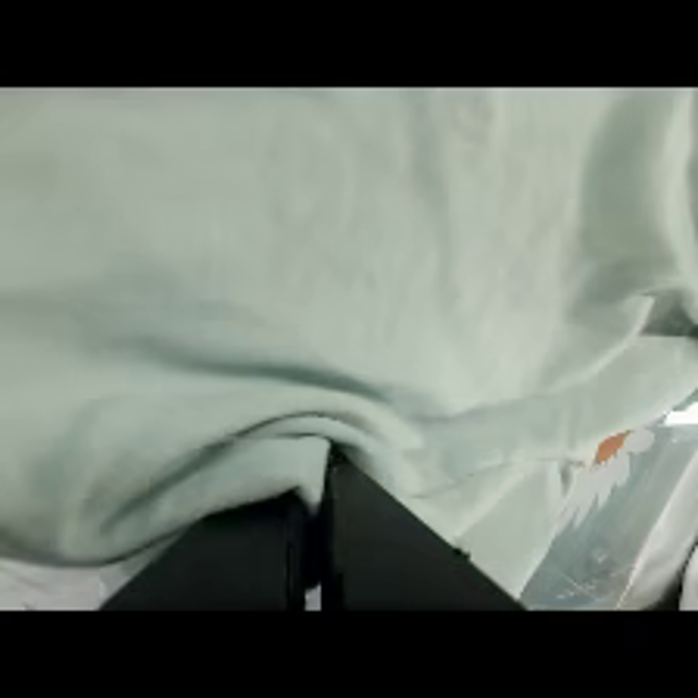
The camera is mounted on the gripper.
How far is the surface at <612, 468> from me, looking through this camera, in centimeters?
37.8 cm
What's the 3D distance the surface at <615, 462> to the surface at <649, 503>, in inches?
3.5 in
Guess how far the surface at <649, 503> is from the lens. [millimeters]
446 mm
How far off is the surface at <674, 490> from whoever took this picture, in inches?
18.3 in
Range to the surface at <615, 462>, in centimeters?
37.7 cm
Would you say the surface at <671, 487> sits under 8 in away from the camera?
No
